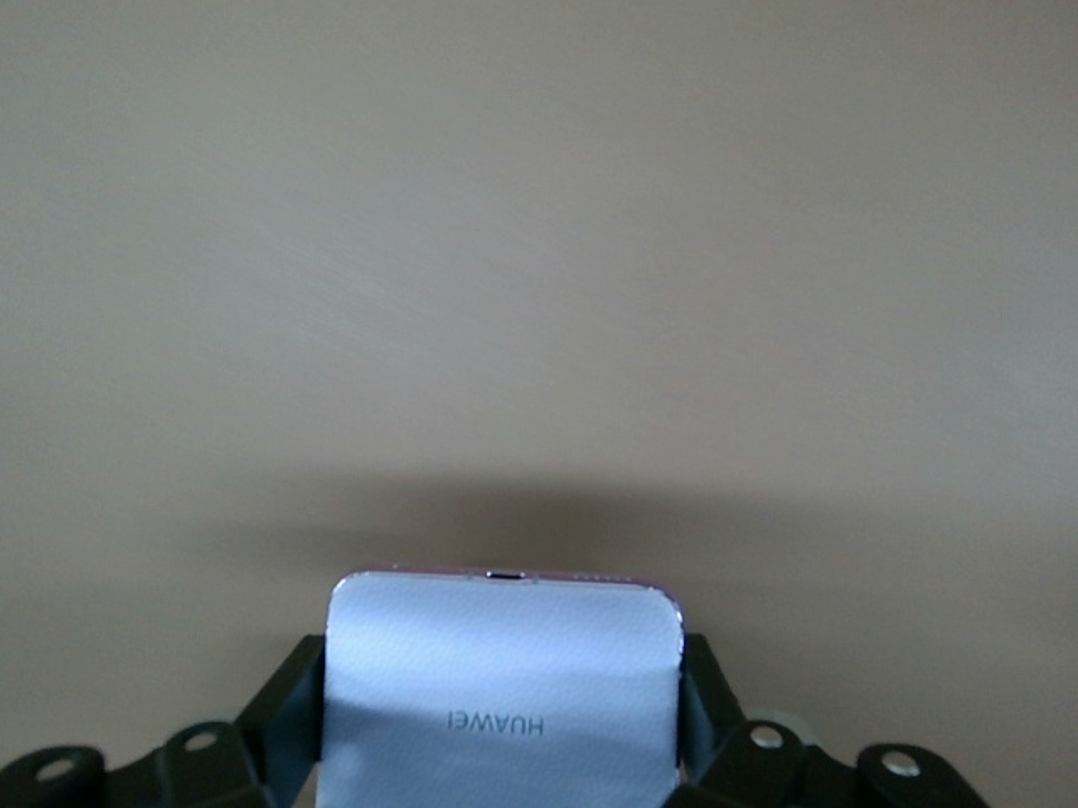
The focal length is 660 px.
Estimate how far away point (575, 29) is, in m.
0.217
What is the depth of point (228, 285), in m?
0.209
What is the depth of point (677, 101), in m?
0.220
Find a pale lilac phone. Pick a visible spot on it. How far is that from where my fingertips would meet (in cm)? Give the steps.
Where the fingertips would meet: pixel (503, 658), depth: about 16.4 cm
Pale lilac phone: pixel (484, 689), depth: about 12.7 cm
Ahead = object depth - fingertip depth = 12.7 - 16.4 = -3.7 cm
Right of the fingertips: about -0.1 cm
Down from the fingertips: about -0.8 cm
Distance = sqrt(ahead^2 + right^2 + down^2) = sqrt((-3.7)^2 + (-0.1)^2 + (-0.8)^2) = 3.8 cm
